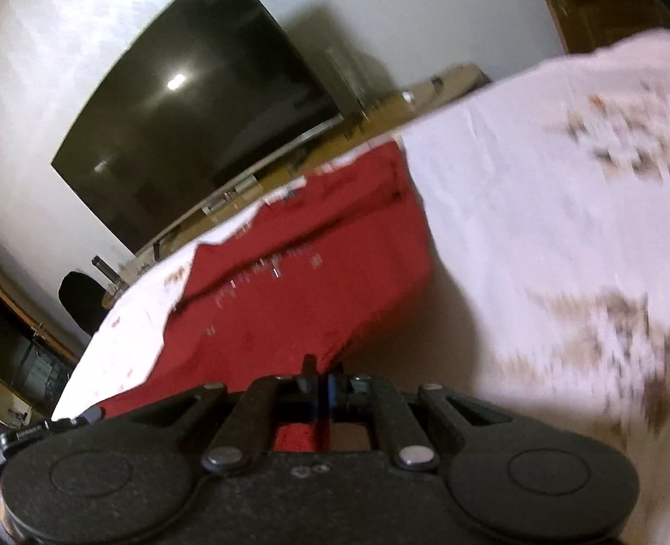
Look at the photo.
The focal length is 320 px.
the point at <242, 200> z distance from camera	110.5 centimetres
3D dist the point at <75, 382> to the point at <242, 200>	81.1 centimetres
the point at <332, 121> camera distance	97.4 centimetres
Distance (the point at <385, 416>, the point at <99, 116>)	136.4 centimetres
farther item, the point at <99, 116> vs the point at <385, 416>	the point at <99, 116>
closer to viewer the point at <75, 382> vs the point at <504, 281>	the point at <504, 281>
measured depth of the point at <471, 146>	39.7 centimetres
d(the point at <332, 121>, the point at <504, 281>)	88.7 centimetres
